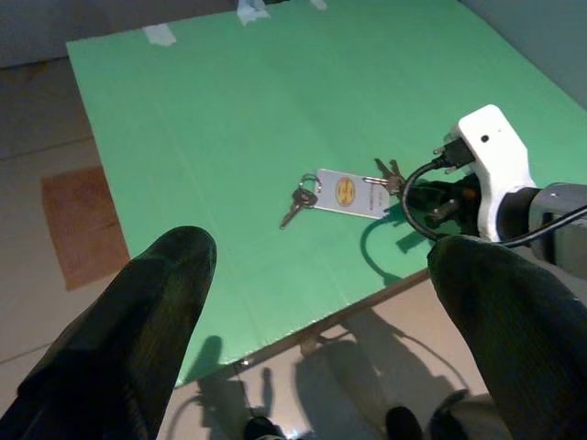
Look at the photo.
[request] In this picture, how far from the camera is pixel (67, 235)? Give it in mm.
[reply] 883
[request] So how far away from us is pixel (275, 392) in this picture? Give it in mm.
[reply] 771
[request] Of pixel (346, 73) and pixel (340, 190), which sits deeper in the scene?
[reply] pixel (346, 73)
